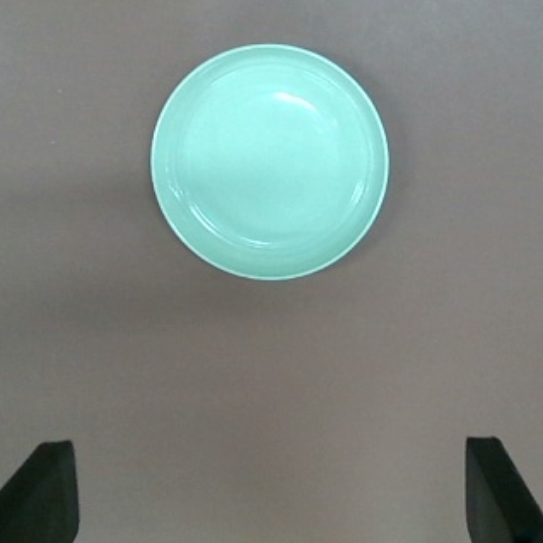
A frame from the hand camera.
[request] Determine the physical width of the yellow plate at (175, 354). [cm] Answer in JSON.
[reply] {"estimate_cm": null}
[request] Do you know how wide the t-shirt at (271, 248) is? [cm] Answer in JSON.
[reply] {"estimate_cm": null}
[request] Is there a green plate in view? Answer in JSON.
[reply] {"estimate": true}
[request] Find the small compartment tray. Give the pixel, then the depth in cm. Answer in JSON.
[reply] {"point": null, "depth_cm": null}
